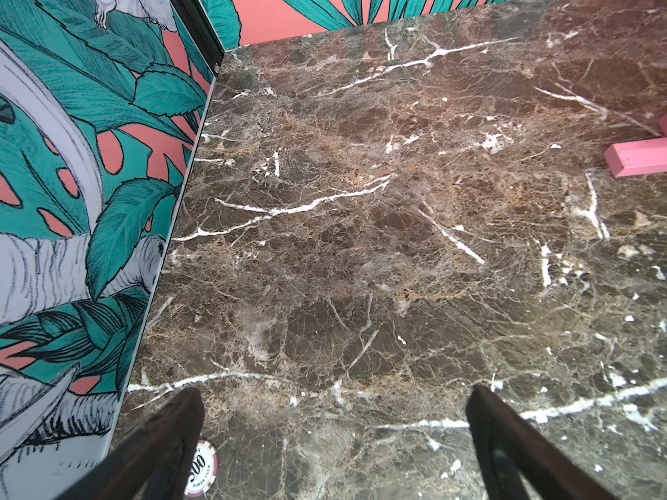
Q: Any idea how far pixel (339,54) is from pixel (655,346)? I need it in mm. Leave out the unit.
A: 483
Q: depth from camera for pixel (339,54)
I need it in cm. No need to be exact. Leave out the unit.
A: 43
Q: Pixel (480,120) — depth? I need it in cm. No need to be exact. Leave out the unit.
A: 34
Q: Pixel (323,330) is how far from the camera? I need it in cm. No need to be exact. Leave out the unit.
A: 28
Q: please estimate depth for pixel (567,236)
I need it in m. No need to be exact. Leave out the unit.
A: 0.27
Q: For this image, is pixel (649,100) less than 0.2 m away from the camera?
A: nope
